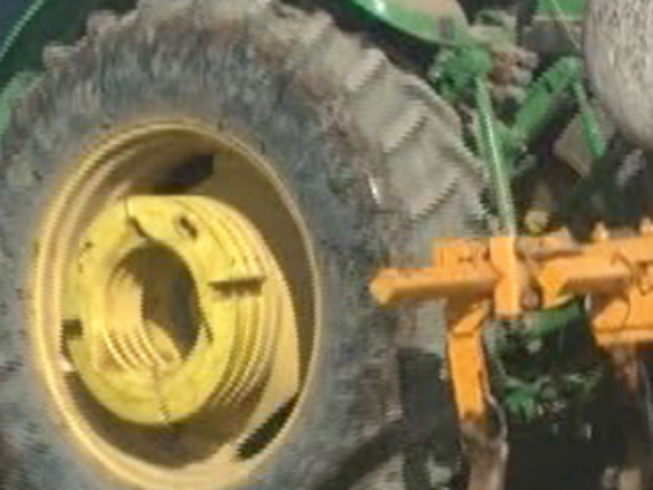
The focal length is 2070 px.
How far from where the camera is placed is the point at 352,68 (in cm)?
463

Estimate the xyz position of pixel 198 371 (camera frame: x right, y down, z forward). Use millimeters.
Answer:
(-302, 297, 4893)

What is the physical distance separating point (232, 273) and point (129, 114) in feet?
1.52

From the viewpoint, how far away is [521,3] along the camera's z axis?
5.69m

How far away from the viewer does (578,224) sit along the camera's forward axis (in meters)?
5.25

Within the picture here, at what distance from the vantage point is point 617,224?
204 inches

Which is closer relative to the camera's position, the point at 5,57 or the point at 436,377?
the point at 436,377

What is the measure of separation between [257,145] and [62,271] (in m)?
0.74

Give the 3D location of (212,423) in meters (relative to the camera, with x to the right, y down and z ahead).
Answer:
(-0.28, 0.44, 5.09)

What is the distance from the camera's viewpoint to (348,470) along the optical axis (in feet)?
15.1

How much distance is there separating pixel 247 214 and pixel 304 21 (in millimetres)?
553

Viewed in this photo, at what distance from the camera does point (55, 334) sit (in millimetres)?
5167

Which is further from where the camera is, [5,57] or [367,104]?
[5,57]

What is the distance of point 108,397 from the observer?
16.6 ft

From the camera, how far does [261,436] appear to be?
515 centimetres

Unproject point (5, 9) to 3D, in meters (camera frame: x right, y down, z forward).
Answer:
(-0.90, -0.66, 5.78)

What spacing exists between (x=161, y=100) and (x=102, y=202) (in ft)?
1.37

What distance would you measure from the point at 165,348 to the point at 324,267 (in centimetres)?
71

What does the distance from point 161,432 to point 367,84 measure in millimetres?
1124

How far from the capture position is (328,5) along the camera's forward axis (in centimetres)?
487
